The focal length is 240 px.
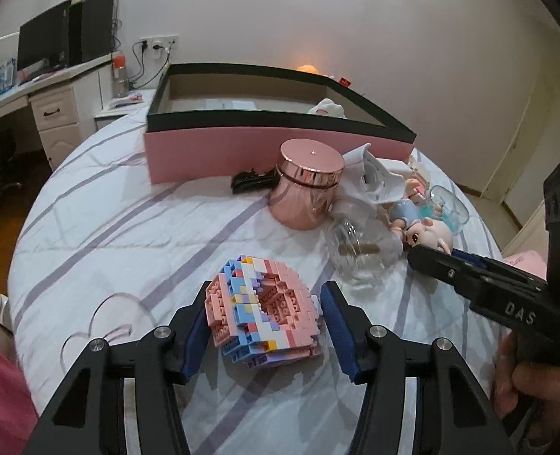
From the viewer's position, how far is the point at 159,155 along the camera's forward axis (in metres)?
0.15

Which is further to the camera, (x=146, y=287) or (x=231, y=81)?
(x=231, y=81)

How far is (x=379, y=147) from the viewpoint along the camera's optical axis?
0.23 meters

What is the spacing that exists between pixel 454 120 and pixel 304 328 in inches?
90.54

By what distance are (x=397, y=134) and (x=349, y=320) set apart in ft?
0.72

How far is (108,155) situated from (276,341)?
225 mm

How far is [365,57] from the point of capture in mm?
1138

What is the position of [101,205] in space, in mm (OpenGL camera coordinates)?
(-132, 16, -138)

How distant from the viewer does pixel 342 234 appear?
0.511ft

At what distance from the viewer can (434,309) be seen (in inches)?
5.46

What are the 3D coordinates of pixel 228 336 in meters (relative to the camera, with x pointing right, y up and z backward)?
(-0.019, -0.040, -0.078)

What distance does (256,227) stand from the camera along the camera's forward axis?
0.518 ft

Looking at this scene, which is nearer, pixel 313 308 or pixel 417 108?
pixel 313 308

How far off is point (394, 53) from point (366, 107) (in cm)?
142.0

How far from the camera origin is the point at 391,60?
114.3 cm

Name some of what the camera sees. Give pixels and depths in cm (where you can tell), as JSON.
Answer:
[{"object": "desk", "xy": [44, 86]}, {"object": "rose-gold jar", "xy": [306, 183], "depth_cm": 14.3}, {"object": "clear glass bottle", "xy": [357, 250]}, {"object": "pastel brick-built block model", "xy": [264, 311]}]

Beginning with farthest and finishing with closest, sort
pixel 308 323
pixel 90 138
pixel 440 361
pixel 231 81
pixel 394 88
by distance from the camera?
pixel 394 88 > pixel 231 81 > pixel 90 138 > pixel 308 323 > pixel 440 361

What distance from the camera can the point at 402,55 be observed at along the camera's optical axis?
1.11m
